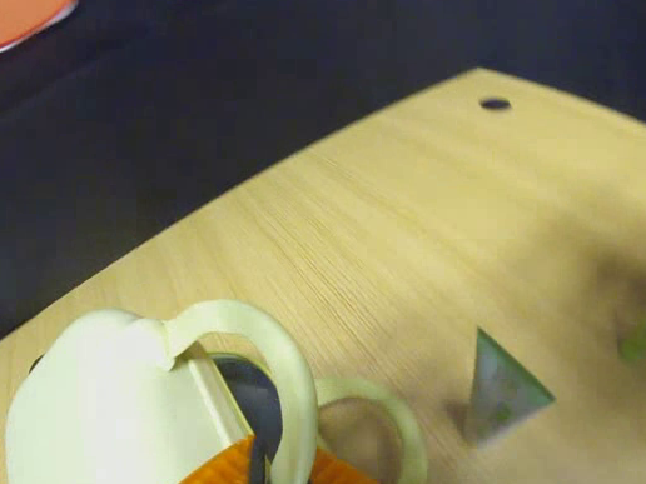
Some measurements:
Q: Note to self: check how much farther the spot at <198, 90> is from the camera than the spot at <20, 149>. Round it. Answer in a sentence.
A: The spot at <198, 90> sits 4 in further back.
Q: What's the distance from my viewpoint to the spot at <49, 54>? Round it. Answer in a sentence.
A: It's 14 in away.
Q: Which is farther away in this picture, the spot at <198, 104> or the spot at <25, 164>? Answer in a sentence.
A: It's the spot at <198, 104>.
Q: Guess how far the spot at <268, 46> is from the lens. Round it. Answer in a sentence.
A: Its depth is about 20 in.
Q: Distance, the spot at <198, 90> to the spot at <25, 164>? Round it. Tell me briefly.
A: approx 10 in
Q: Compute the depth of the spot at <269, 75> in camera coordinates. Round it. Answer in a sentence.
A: Its depth is about 21 in.
